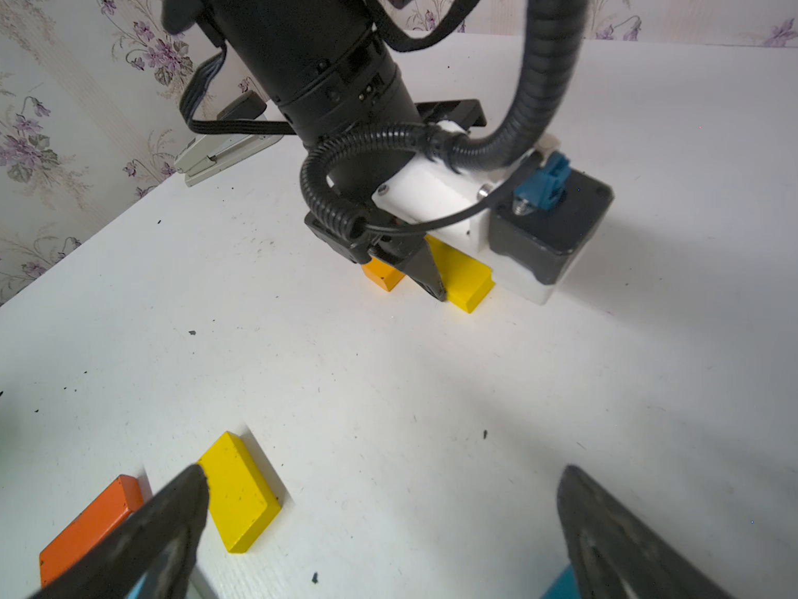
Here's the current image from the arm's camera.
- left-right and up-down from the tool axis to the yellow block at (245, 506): left: 3 inches; down: 4 inches
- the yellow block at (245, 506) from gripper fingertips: 6 inches
